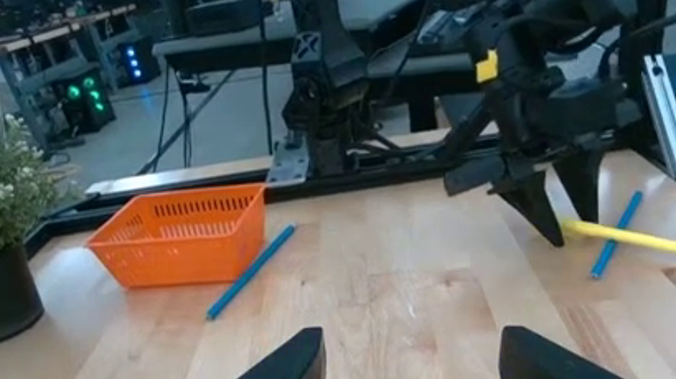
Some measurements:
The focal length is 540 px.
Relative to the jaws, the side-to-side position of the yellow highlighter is 18.1 centimeters right.
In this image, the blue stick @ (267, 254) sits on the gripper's left.
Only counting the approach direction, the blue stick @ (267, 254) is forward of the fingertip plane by 41.4 centimeters.
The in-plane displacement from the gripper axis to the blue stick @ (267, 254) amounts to 11.3 centimeters left and 12.2 centimeters down.
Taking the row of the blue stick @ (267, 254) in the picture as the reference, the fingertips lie below it.
